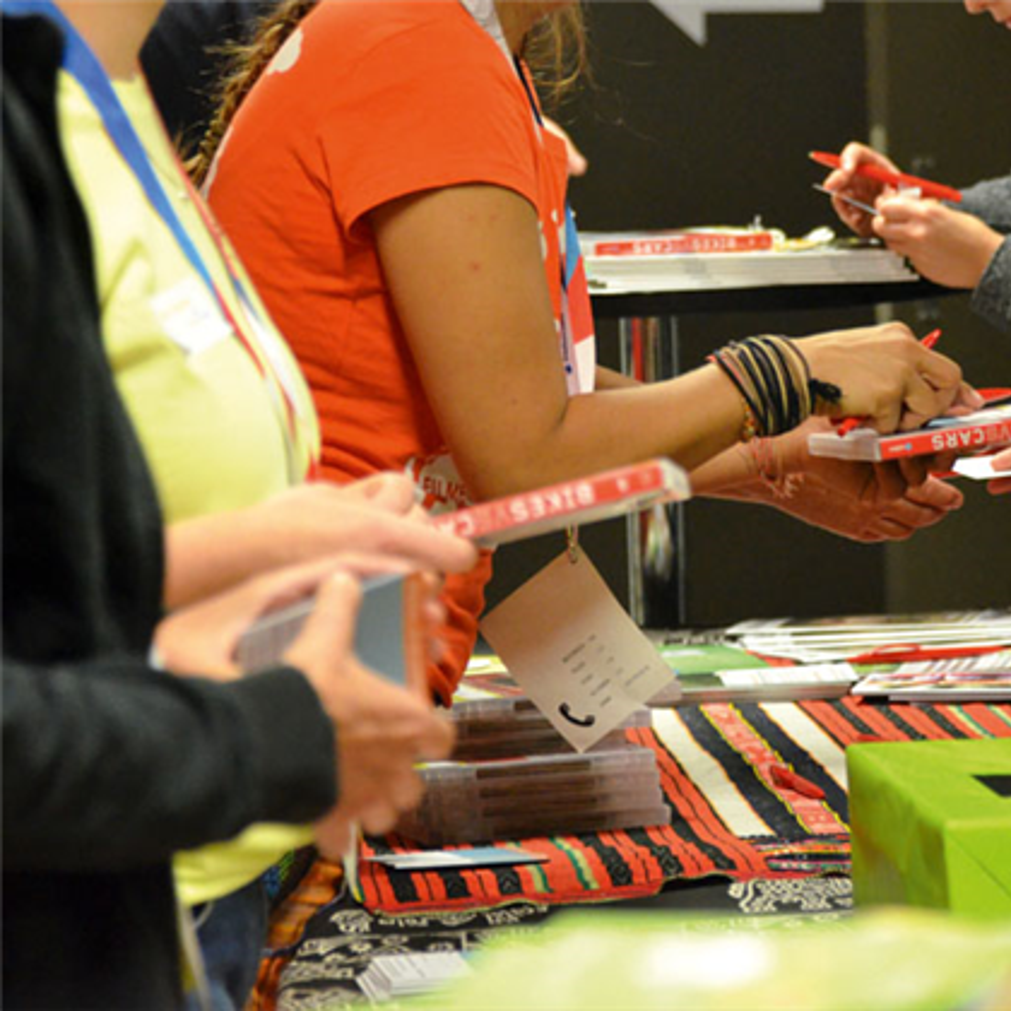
I want to know how far the red striped packaging at (971, 432) is from the camera.
Options: 1.01 m | 0.56 m | 1.84 m
-> 1.84 m
I want to know how far the stacked bracelet at (771, 383) is from the camera.
Options: 0.41 m | 1.73 m | 0.20 m | 0.84 m
-> 1.73 m
I want to know how far the point at (333, 699) is from the camera.
Options: 0.53 m | 1.16 m | 2.52 m
-> 1.16 m
I want to know how far the white paper tag at (576, 651) is from the camera.
Options: 3.48 m | 1.72 m
-> 1.72 m
I want to know how far the point at (311, 619) is from the camera.
Options: 2.54 m | 1.17 m
-> 1.17 m
